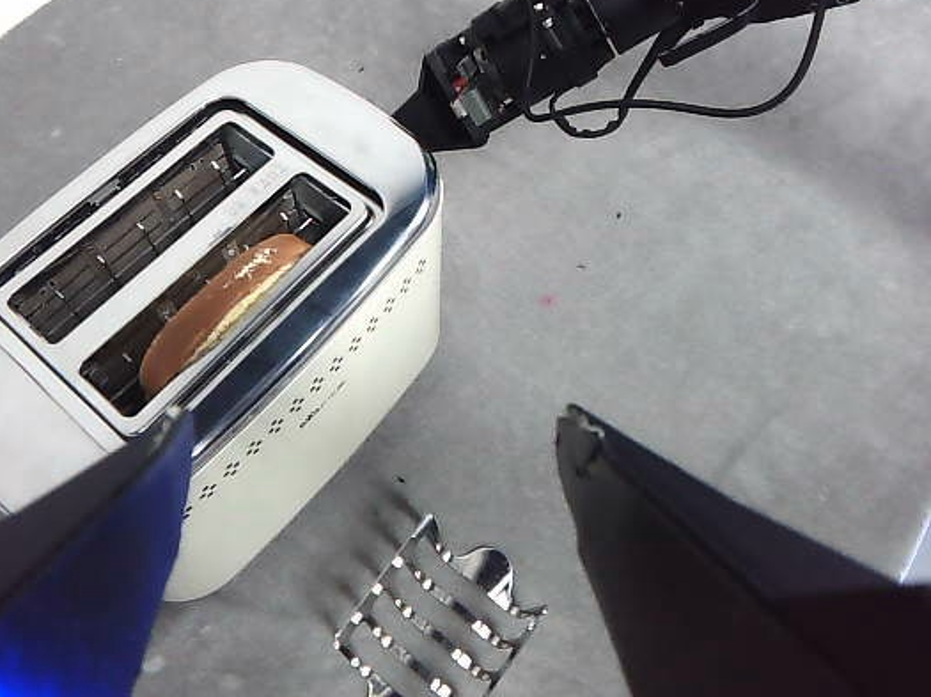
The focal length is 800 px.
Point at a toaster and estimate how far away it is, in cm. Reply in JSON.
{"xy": [27, 352], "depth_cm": 35.7}
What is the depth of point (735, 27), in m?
0.424
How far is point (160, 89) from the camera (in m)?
0.675
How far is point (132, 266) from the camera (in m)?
0.424
